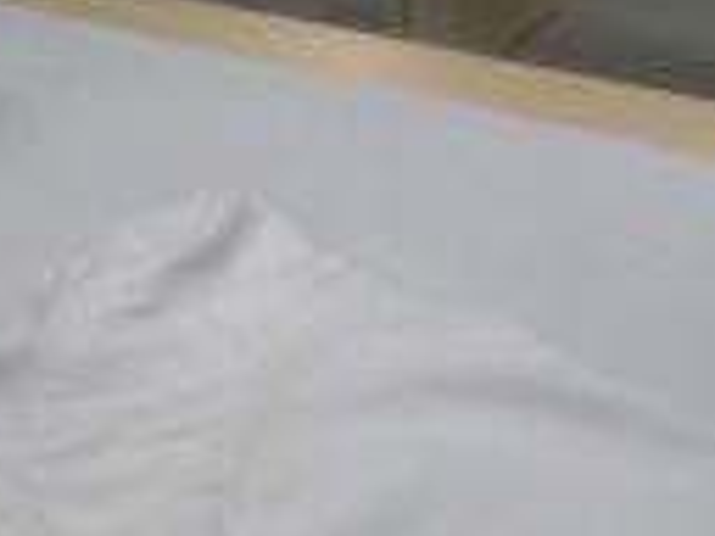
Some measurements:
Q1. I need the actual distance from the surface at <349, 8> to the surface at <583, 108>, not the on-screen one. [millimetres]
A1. Looks like 1954 millimetres.

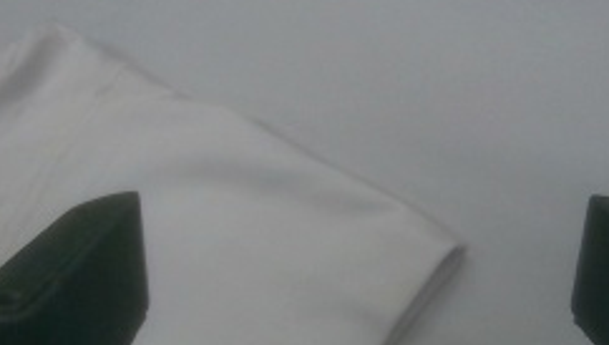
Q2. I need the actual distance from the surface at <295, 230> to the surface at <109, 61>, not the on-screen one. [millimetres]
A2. Looks like 125 millimetres.

